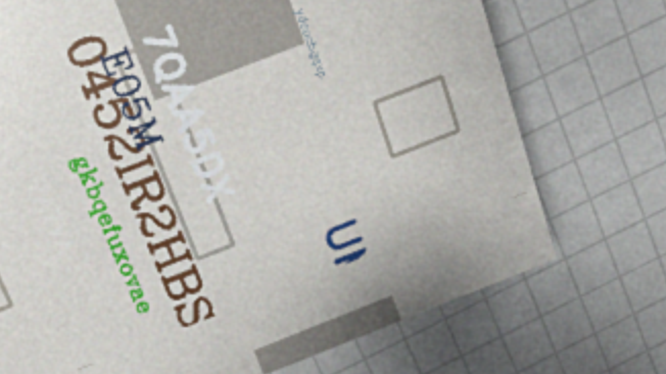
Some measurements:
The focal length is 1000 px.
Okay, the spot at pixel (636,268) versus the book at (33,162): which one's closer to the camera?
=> The book at (33,162)
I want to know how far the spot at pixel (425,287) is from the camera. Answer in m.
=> Approx. 0.287m
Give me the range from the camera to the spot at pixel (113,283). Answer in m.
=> Approx. 0.269m
